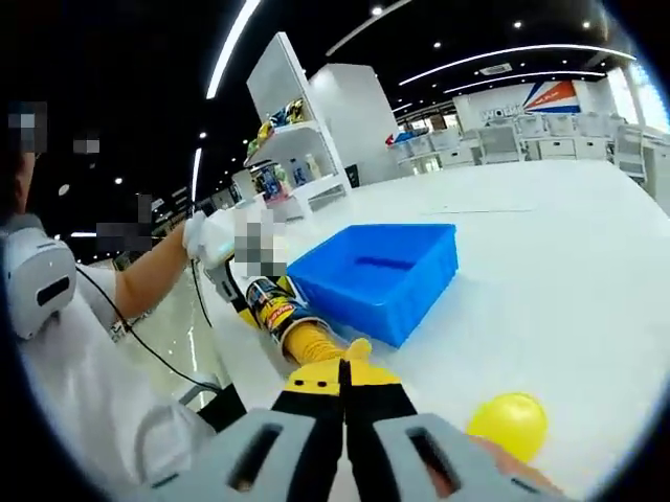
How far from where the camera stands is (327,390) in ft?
0.249

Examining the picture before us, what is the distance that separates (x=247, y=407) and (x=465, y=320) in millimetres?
283

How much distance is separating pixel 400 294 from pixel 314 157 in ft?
4.360

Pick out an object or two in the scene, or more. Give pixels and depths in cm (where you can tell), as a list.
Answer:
- chip can (270, 306): 27.8 cm
- yellow lid (508, 424)
- blue box (378, 274): 37.7 cm
- white table (565, 271)

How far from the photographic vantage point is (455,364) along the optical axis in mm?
175

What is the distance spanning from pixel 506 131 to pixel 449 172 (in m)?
1.391

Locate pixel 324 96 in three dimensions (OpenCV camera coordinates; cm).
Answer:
(-31.6, -217.8, 252.0)

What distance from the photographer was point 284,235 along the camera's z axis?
0.977m

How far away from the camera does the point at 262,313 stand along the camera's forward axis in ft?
0.931

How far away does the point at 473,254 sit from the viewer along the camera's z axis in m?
0.318

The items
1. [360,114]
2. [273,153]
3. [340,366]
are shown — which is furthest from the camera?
[360,114]

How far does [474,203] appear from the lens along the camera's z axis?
1.637 ft

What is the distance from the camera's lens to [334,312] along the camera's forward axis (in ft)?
0.990

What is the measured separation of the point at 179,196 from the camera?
16.326 ft

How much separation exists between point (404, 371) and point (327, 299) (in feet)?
0.460

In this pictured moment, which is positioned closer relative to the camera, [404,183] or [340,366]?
[340,366]

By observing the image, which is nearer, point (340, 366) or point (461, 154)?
point (340, 366)

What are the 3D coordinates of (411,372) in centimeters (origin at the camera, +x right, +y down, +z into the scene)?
(6.5, 12.0, 18.9)
